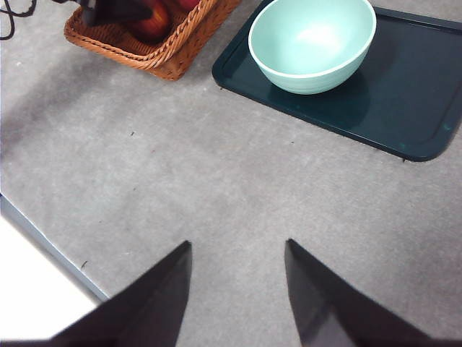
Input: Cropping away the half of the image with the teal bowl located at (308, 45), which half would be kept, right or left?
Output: Left.
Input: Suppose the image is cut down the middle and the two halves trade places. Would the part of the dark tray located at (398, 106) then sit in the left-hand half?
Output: Yes.
